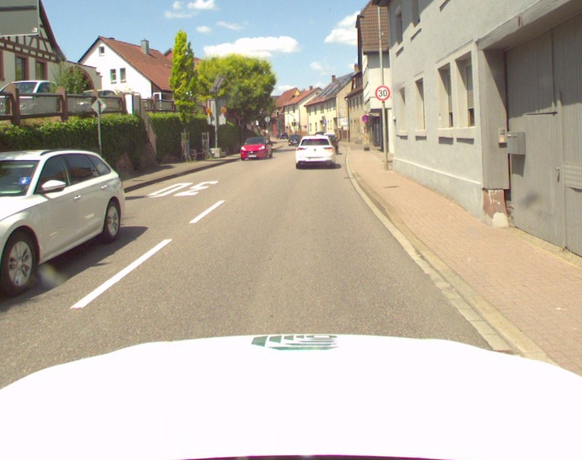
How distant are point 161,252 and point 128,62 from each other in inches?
1746

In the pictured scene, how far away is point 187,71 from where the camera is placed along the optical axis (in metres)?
30.2

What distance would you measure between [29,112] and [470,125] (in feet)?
38.1

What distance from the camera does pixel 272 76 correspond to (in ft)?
150

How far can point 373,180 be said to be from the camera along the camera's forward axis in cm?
1518

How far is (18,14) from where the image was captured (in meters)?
11.3

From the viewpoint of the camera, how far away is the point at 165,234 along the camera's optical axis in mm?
8639

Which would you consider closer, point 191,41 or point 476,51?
point 476,51

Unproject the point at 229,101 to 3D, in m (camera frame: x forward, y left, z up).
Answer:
(44.16, 5.28, 10.93)

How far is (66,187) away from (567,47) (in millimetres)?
6338

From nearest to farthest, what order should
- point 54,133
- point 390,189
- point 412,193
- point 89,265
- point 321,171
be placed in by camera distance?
point 89,265 < point 412,193 < point 390,189 < point 54,133 < point 321,171

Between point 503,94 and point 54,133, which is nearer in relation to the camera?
point 503,94

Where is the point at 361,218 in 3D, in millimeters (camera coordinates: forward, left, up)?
(9819, -1299, 233)

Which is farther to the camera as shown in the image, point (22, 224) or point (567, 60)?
point (567, 60)

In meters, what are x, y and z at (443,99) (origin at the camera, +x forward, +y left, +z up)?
(11.21, -3.32, 2.82)

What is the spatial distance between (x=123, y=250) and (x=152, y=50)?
53050 mm

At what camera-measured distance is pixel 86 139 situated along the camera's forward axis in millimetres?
16688

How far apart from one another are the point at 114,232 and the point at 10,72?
2586 centimetres

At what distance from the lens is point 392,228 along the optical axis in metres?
8.74

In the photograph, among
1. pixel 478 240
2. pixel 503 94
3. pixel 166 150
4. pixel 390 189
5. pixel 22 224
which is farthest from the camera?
pixel 166 150

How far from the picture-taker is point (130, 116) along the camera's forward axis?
71.7 feet

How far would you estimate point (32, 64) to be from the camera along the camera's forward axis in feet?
101

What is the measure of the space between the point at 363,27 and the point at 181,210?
2831 centimetres
